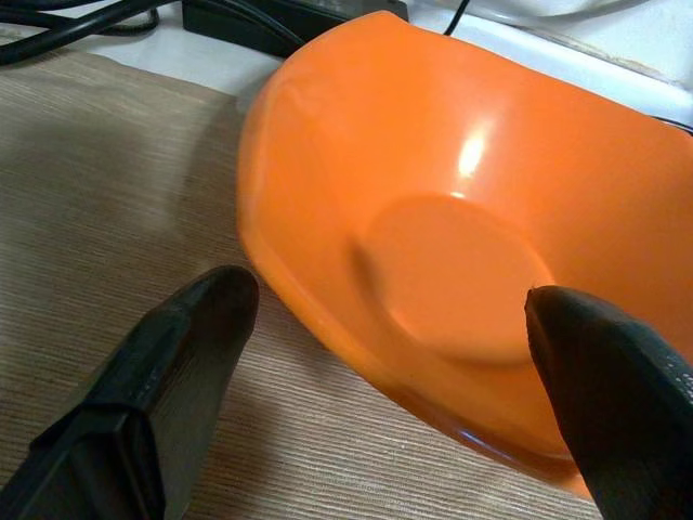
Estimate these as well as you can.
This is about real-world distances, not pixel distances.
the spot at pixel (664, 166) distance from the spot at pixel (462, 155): 8.7cm.
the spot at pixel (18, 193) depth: 16.1cm.
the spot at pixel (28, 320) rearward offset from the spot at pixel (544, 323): 4.0cm.
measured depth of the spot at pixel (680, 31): 31.3cm.
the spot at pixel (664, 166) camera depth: 19.0cm.
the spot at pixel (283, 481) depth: 12.5cm.
